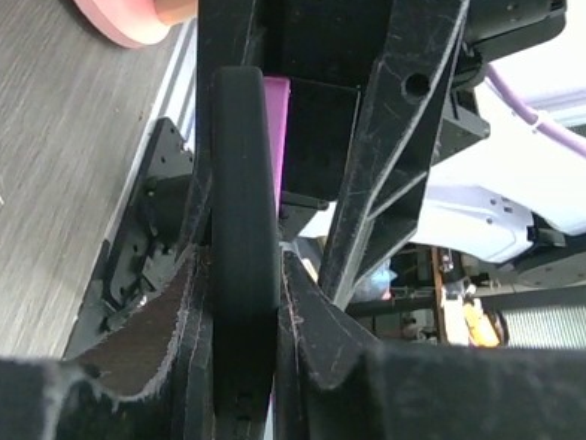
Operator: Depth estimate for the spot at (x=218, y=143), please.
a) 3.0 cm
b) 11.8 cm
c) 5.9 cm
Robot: b) 11.8 cm
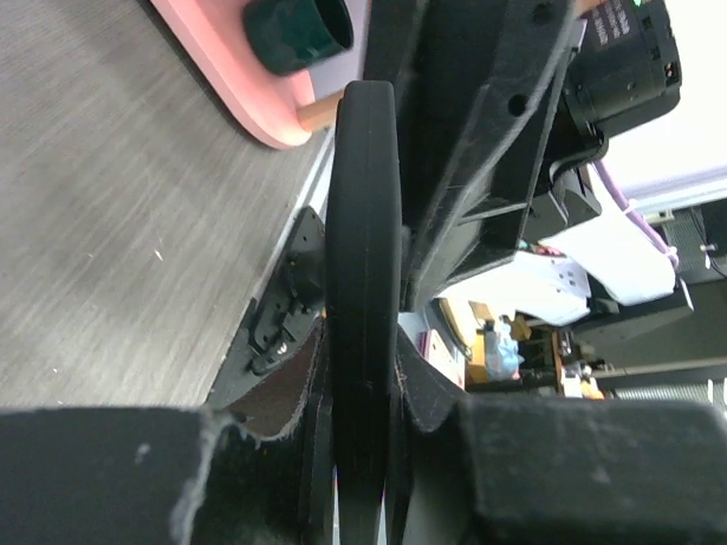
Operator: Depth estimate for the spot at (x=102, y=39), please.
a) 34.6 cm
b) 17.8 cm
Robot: a) 34.6 cm
